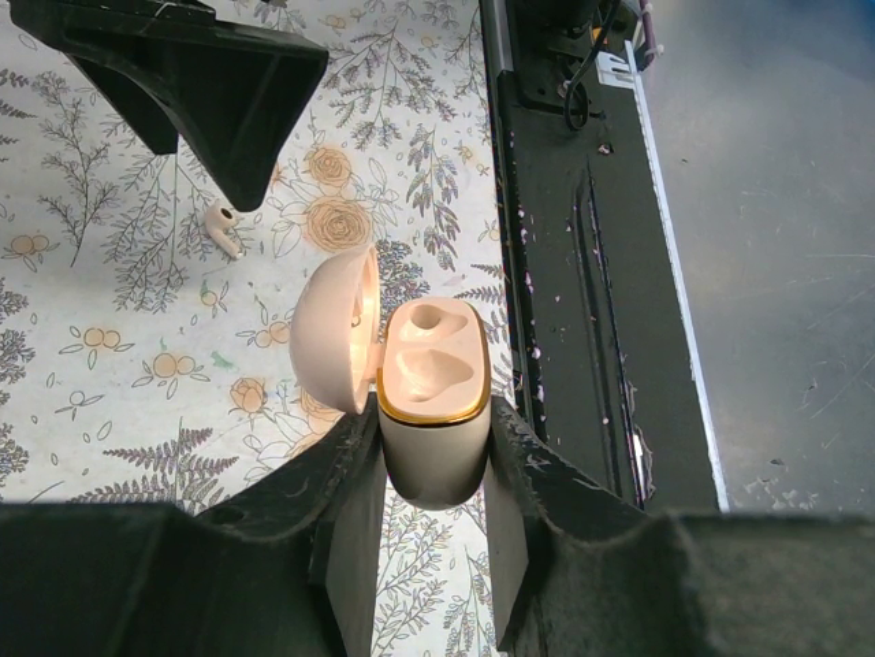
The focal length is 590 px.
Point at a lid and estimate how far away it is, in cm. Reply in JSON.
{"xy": [337, 352], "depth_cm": 10.9}
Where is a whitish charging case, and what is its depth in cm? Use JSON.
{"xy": [425, 368], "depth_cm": 12.0}
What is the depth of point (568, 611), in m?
0.055
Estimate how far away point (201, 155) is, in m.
0.224
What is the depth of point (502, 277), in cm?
38.4
